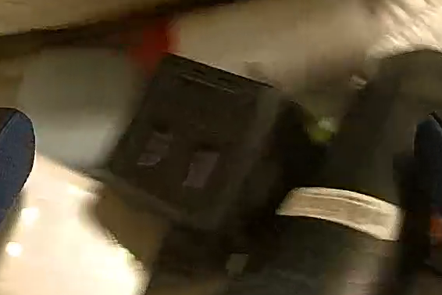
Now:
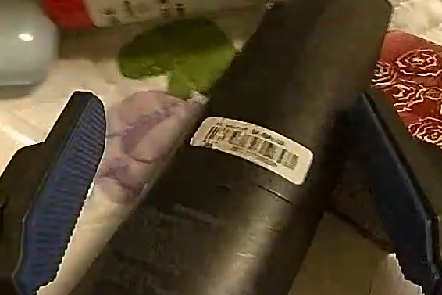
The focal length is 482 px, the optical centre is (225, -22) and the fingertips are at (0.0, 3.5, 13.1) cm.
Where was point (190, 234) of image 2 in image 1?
[283, 293]
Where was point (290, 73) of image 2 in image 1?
[376, 140]
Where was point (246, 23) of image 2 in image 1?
[333, 101]
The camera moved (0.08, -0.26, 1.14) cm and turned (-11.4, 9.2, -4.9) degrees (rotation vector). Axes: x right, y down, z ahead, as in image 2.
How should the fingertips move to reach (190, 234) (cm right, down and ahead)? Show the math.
Match in image 1: (283, 293)
Lens distortion: too large to triangulate
Estimated depth ≈ 8.4 cm
Right of the camera ≈ -0.7 cm
Down from the camera ≈ 5.0 cm
Offset = (right, down, depth) - fingertips = (-0.7, 5.0, 8.4) - (0.0, 3.5, 13.1) = (-0.7, 1.5, -4.7) cm
Is that point where the fingertips would close? maybe
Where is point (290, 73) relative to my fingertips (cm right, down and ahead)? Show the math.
Match in image 1: (376, 140)
Lens distortion: too large to triangulate
Estimated depth ≈ 11.8 cm
Right of the camera = (x - centre x) × depth / focal length = (290 - 225) × 11.8 / 482 = 1.6 cm
Down from the camera = (y - centre y) × depth / focal length = (73 - (-22)) × 11.8 / 482 = 2.3 cm
Offset = (right, down, depth) - fingertips = (1.6, 2.3, 11.8) - (0.0, 3.5, 13.1) = (1.6, -1.2, -1.3) cm
Is that point where the fingertips would close? maybe
